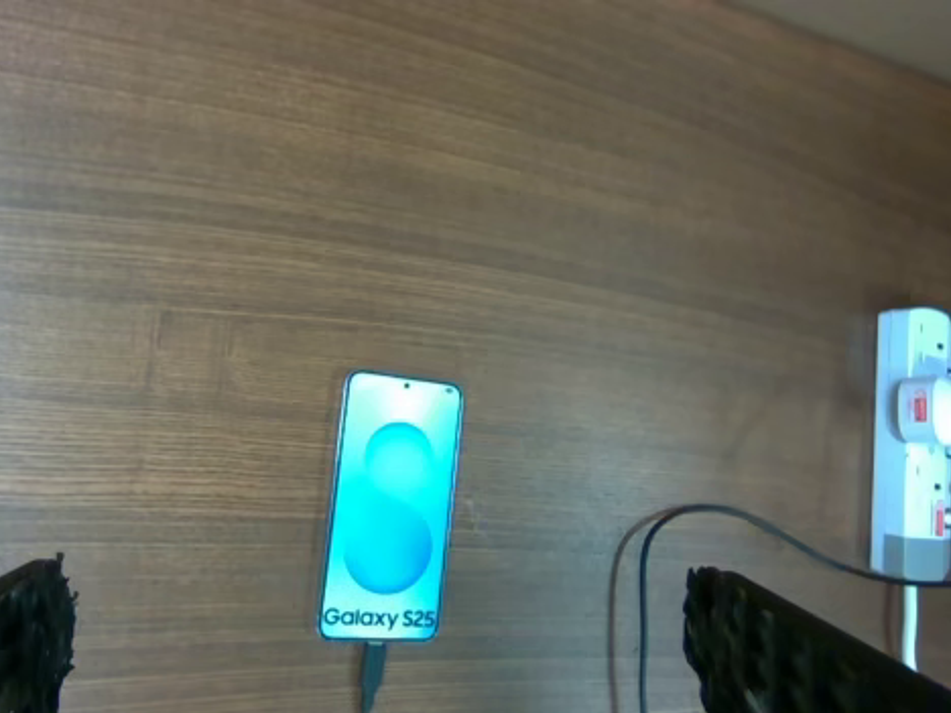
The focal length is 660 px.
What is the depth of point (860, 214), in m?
0.523
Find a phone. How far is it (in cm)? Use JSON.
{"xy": [401, 415], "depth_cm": 37.2}
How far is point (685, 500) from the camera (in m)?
0.445
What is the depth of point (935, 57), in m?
0.546
